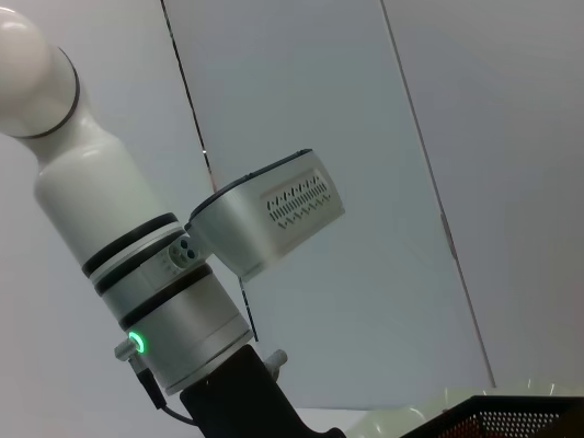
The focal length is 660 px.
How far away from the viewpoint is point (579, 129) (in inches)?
21.91

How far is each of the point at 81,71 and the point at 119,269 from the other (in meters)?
0.64

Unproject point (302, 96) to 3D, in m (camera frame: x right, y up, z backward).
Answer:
(0.013, 0.150, -0.815)

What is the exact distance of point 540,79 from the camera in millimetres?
574

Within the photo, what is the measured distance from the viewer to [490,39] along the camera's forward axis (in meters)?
0.60

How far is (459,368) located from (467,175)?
210mm

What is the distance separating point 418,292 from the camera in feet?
2.40

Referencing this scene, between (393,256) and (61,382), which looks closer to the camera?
(393,256)

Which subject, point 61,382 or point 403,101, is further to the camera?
point 61,382

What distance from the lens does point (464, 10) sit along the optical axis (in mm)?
618

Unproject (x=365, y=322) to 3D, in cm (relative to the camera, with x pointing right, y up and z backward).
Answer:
(8.9, -12.6, -80.6)

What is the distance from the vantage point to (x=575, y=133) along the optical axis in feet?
1.84

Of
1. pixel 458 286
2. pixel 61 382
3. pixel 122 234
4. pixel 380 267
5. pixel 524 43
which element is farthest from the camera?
pixel 61 382

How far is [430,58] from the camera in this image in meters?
0.66

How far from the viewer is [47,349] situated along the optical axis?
854 millimetres

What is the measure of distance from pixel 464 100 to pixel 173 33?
1.759ft

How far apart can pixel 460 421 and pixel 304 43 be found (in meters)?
0.55

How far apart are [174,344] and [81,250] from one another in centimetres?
7.8

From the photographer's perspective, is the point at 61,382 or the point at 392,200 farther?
the point at 61,382

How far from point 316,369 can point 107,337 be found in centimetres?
28.2

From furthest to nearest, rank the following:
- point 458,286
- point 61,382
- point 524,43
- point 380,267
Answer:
point 61,382 > point 380,267 > point 458,286 > point 524,43

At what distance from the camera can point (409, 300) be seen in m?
0.74

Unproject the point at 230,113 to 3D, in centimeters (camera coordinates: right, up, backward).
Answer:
(-8.7, 14.9, -93.8)
